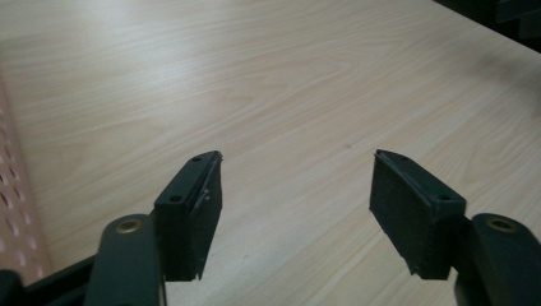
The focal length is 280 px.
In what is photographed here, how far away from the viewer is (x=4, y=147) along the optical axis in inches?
6.10

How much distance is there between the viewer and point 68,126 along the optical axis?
20.6 cm

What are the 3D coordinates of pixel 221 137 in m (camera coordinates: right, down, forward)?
(-0.039, -0.013, 0.221)

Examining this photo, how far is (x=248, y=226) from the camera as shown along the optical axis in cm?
17.8

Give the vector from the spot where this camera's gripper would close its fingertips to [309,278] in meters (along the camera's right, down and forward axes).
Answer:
(0.013, 0.067, 0.049)

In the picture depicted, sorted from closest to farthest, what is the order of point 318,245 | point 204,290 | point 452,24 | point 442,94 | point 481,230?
point 481,230 → point 204,290 → point 318,245 → point 442,94 → point 452,24

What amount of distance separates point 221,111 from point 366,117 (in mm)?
135

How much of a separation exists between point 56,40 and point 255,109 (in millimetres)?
208

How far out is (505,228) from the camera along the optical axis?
6.2cm

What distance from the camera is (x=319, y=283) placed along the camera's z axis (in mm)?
162

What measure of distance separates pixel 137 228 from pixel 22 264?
65 millimetres

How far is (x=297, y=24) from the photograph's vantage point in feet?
1.16

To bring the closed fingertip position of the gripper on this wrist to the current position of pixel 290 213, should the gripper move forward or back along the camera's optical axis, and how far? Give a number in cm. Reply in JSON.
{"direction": "forward", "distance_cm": 7.4}

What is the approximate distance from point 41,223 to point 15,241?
0.172ft

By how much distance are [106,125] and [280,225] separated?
152 millimetres

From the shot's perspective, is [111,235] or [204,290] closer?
[111,235]

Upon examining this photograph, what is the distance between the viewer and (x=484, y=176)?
234 millimetres

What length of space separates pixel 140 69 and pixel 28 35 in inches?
4.67

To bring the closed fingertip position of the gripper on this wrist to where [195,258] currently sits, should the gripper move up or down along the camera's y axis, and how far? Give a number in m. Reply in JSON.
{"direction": "down", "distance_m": 0.020}

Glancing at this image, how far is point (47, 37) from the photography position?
26.8 cm

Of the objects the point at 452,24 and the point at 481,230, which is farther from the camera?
the point at 452,24

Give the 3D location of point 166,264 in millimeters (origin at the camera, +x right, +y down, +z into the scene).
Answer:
(-27, 29, 71)

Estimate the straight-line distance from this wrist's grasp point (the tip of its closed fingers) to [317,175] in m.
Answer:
0.10

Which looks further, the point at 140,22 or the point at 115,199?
the point at 140,22

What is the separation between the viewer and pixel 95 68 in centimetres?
25.0

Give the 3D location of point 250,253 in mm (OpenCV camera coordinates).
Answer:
(-12, 60, 167)

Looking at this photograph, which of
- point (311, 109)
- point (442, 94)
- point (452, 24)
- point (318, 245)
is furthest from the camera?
point (452, 24)
